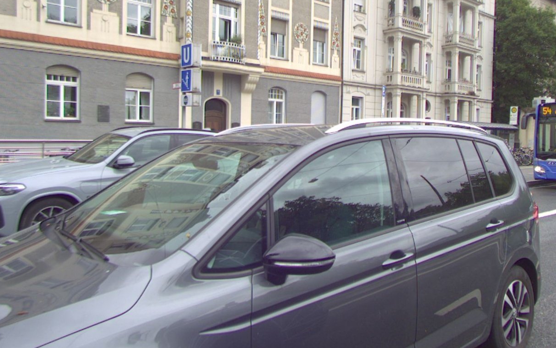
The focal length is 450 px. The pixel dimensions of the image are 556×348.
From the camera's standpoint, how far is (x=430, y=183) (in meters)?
3.53

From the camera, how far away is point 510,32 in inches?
1598

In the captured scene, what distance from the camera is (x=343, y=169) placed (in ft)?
9.05

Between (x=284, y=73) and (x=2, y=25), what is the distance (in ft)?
44.7

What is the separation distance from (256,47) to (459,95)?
19707mm

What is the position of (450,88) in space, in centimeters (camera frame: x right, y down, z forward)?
(1372, -653, 3552)

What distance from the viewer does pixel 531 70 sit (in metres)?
39.6

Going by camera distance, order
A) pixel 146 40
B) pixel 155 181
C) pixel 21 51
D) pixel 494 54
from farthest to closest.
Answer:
pixel 494 54, pixel 146 40, pixel 21 51, pixel 155 181

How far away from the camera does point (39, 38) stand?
57.1ft

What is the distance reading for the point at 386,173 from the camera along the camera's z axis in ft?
14.9

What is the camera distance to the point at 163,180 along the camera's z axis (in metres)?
2.95

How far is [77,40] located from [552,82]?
41011 mm

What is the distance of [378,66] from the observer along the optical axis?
30624 millimetres

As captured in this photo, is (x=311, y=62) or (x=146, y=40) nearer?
(x=146, y=40)

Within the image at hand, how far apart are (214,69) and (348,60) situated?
1022cm

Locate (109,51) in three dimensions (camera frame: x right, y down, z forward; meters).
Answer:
(-7.12, -4.98, 19.11)

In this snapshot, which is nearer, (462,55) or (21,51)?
(21,51)

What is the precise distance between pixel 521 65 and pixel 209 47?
101 ft

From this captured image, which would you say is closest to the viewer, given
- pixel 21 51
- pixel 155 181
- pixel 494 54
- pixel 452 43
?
pixel 155 181

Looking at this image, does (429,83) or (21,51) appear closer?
(21,51)

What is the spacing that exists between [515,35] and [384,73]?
17.2 meters

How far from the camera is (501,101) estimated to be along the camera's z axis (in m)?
42.9

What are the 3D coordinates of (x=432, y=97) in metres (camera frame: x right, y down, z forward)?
(12.12, -5.73, 35.10)
